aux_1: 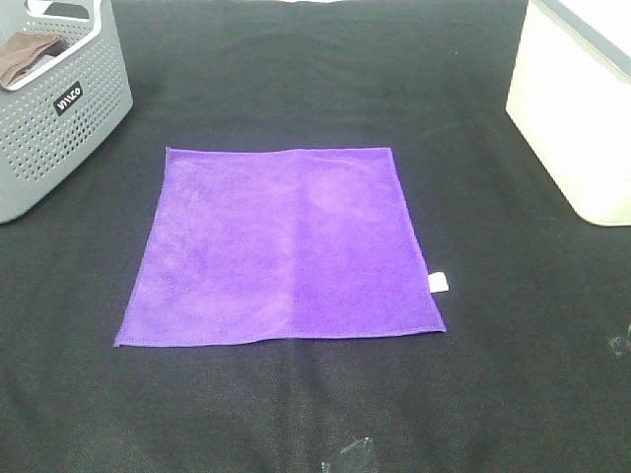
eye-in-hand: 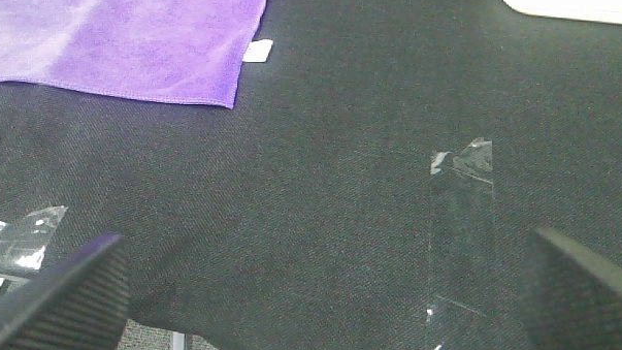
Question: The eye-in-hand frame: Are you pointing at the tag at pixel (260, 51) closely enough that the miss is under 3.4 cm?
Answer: nope

